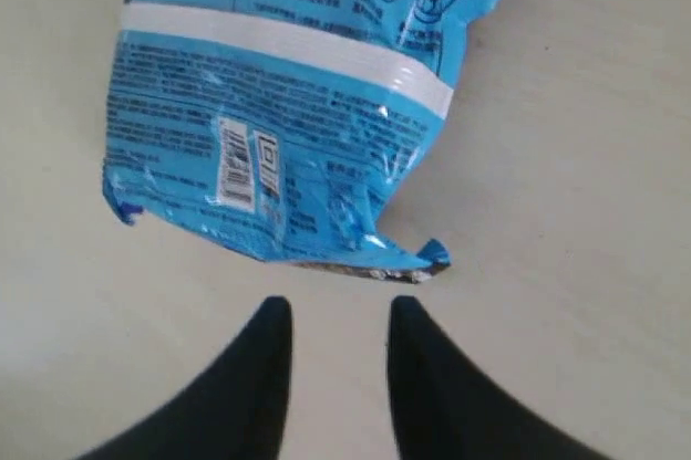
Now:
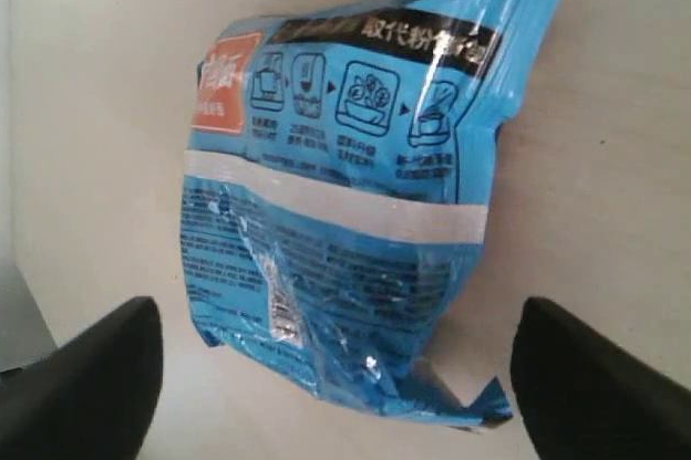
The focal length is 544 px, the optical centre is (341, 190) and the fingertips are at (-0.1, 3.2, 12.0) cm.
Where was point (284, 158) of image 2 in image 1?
[283, 10]
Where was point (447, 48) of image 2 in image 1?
out of view
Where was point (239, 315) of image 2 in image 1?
[179, 180]
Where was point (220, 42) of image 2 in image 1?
out of view
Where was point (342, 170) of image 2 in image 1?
[354, 25]
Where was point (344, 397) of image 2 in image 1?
[312, 244]
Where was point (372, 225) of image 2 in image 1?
[379, 78]
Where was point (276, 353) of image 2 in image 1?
[220, 219]
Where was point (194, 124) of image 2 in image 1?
out of view
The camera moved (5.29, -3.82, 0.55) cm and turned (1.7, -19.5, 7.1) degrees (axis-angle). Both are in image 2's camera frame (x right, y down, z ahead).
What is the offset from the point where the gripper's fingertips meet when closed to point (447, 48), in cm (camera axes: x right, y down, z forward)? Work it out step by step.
Match in image 1: out of view, so can't triangulate
Depth ~ 12.7 cm
Right of the camera = (x - centre x) * depth / focal length = (447 - 341) * 12.7 / 544 = 2.5 cm
Down from the camera = (y - centre y) * depth / focal length = (48 - 190) * 12.7 / 544 = -3.3 cm
Offset = (right, down, depth) - fingertips = (2.5, -3.3, 12.7) - (-0.1, 3.2, 12.0) = (2.6, -6.5, 0.7) cm
Between the fingers? no
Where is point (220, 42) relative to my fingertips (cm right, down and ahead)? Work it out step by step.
Match in image 1: out of view, so can't triangulate
Depth ~ 19.6 cm
Right of the camera = (x - centre x) * depth / focal length = (220 - 341) * 19.6 / 544 = -4.4 cm
Down from the camera = (y - centre y) * depth / focal length = (42 - 190) * 19.6 / 544 = -5.3 cm
Offset = (right, down, depth) - fingertips = (-4.4, -5.3, 19.6) - (-0.1, 3.2, 12.0) = (-4.3, -8.5, 7.6) cm
Between the fingers? no
